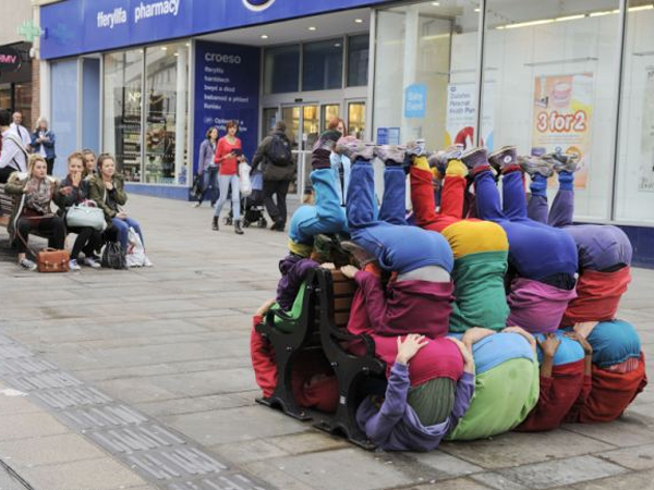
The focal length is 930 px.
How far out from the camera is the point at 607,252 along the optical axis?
17.1 feet

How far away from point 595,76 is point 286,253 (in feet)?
17.0

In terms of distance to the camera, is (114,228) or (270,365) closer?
(270,365)

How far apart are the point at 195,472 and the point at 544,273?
2.10 metres

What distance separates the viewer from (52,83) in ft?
91.7

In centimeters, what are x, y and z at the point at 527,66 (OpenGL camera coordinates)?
(311, 277, -1444)

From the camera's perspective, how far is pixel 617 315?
888cm

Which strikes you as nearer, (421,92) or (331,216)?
(331,216)

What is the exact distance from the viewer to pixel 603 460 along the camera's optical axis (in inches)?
183

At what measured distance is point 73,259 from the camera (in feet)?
35.1

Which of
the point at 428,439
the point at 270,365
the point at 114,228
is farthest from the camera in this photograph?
the point at 114,228

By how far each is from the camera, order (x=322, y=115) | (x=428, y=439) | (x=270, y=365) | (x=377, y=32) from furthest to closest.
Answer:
1. (x=322, y=115)
2. (x=377, y=32)
3. (x=270, y=365)
4. (x=428, y=439)

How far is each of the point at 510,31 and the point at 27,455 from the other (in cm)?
1197

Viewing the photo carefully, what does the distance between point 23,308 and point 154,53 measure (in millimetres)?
15958

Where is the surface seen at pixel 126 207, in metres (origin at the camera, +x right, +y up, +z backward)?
(-4.18, 0.79, -19.44)

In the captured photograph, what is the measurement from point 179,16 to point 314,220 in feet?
57.4

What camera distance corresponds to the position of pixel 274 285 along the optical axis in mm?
10008

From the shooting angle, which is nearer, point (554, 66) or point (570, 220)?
point (570, 220)

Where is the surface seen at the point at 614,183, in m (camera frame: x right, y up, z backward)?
(4.08, 0.87, -13.20)

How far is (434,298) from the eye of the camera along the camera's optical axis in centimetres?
459

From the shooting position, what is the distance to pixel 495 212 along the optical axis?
5.13 m

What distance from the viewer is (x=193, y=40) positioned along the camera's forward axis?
21453mm

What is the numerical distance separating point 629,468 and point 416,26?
12625 millimetres
